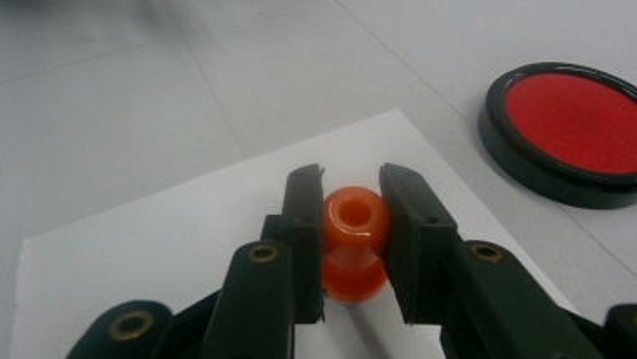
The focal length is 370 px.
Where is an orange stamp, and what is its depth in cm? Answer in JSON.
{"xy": [352, 244], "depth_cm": 8.8}
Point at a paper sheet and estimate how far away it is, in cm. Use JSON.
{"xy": [175, 227], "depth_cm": 12.5}
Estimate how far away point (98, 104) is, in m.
0.164
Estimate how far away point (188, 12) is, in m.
0.212
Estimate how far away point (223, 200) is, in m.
0.132
